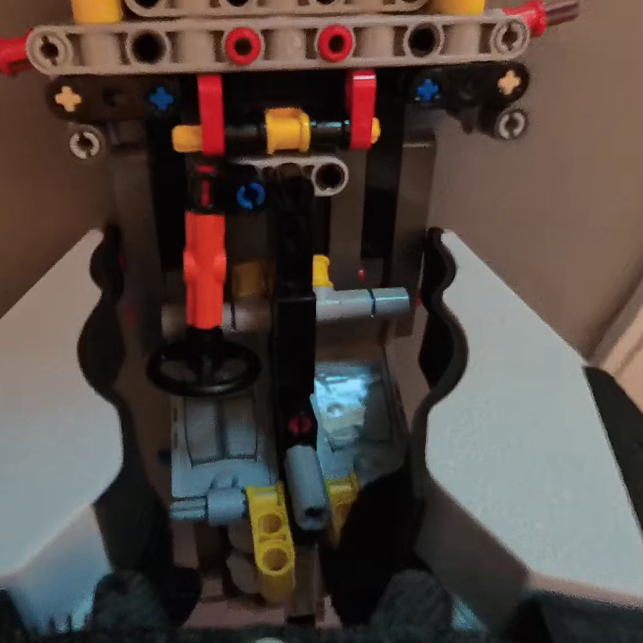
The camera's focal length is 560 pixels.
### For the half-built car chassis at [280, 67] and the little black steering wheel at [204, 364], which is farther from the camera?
That's the little black steering wheel.

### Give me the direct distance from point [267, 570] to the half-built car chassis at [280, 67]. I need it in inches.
My estimate is 3.8 in.

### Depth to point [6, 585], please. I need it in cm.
Close to 6.0 cm.

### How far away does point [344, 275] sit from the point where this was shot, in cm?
13.7 cm.

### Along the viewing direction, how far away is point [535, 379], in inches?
Around 3.6 in.

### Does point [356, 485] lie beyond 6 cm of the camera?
yes

